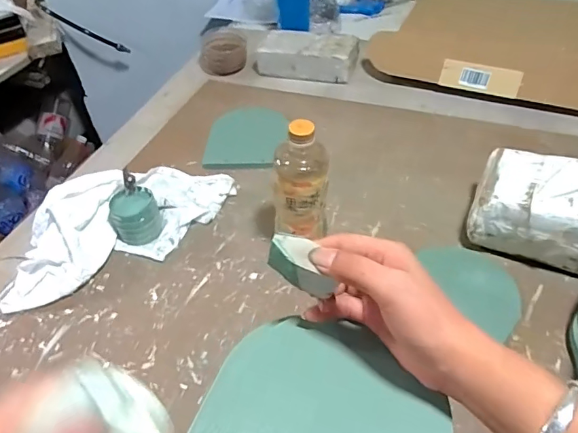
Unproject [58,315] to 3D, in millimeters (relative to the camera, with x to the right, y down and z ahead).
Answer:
(-309, 133, 611)

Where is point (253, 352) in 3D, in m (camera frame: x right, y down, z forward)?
(-0.026, 0.098, 0.334)

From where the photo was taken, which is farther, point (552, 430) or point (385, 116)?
point (385, 116)

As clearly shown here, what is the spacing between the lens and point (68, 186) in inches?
27.47

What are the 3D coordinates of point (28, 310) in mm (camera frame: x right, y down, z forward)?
(-358, 129, 622)

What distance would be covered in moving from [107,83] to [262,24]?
58.7cm

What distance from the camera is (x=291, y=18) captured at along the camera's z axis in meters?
1.099

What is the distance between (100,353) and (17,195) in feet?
3.879

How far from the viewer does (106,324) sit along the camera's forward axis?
60.3 cm

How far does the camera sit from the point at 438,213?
2.339 ft

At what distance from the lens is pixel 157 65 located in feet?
5.142

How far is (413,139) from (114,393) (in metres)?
0.736

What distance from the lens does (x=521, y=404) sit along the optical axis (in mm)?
259

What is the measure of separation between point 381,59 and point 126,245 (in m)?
0.668

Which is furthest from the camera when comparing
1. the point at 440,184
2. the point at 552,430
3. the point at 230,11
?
the point at 230,11

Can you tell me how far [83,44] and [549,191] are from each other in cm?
133.5

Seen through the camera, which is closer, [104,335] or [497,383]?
[497,383]

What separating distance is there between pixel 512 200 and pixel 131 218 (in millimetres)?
510

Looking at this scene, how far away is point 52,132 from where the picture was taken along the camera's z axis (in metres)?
1.665

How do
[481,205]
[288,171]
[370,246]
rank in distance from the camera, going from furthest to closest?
1. [481,205]
2. [288,171]
3. [370,246]

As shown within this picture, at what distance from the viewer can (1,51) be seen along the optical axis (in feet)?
4.060

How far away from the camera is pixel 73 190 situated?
698mm

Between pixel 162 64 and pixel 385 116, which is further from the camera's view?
pixel 162 64
